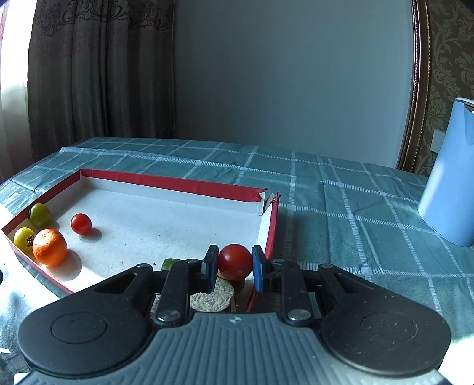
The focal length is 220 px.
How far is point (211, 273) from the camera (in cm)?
9.7
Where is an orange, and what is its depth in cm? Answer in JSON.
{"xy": [49, 247], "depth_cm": 16.0}
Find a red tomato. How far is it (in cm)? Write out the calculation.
Pixel: (235, 261)
Opposite edges: (235, 243), (235, 281)
Size in pixels = 281 - 243 = 38 px
Physical size ~ 2.4 cm
Depth = focal length * physical size / size in pixels = 220 * 2.4 / 38 = 13.9 cm
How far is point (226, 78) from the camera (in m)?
1.005
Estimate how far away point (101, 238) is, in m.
0.220
